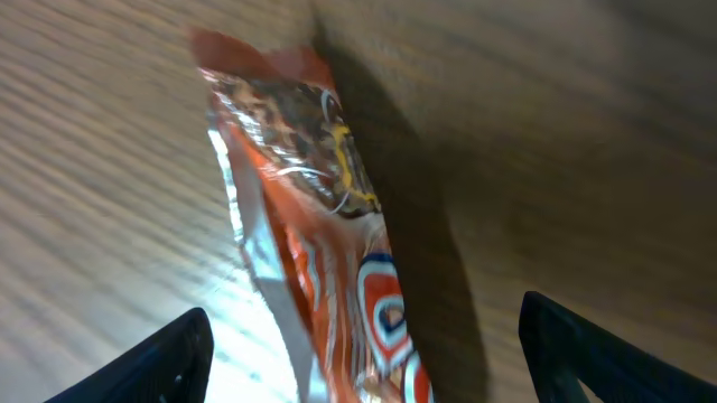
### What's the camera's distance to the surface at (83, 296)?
The depth is 0.154 m.

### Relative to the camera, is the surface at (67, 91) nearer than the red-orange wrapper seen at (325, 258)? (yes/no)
no

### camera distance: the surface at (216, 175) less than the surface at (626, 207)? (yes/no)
no

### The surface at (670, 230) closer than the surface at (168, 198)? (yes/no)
yes

